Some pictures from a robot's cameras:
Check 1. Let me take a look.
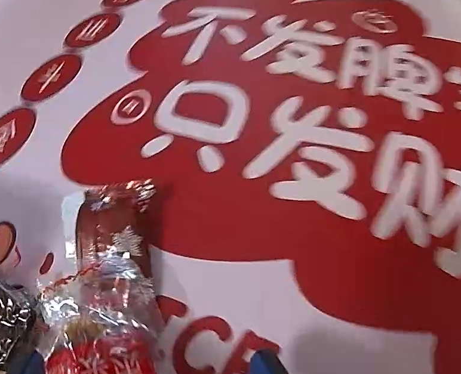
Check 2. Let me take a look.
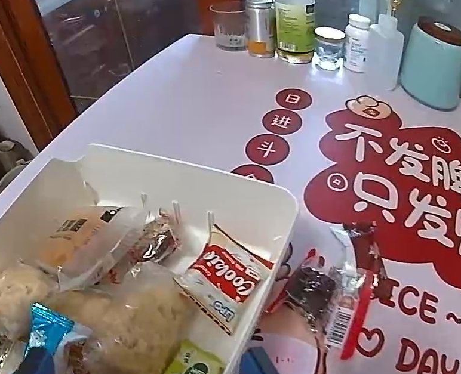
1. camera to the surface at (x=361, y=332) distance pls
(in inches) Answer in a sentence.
Its depth is about 11.7 inches.
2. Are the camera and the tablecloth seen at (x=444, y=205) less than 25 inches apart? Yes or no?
yes
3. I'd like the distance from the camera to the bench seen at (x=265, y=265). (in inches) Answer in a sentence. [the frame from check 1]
I'd say 6.8 inches.
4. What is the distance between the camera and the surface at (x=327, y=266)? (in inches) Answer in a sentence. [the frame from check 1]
The depth is 6.6 inches.
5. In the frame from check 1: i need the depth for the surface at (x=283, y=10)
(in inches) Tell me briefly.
About 11.3 inches from the camera.
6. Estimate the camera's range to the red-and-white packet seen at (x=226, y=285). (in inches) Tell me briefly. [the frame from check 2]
Close to 12.0 inches.
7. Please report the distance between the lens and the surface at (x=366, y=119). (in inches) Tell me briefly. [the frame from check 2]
Depth: 20.7 inches.
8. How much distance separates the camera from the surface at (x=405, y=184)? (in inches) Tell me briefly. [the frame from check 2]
16.9 inches, roughly.
